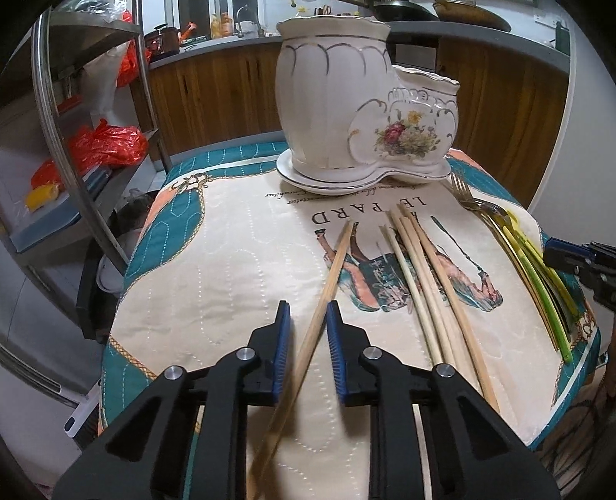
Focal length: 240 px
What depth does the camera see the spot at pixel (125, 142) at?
42.4cm

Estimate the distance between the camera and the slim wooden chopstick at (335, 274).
14.6cm

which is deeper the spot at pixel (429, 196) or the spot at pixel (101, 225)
The spot at pixel (101, 225)

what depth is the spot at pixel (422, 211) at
19.2cm

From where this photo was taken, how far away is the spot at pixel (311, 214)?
18.8cm

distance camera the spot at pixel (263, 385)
6.7cm

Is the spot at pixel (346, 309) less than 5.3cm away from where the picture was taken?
No

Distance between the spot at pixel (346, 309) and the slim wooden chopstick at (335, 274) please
2.5cm

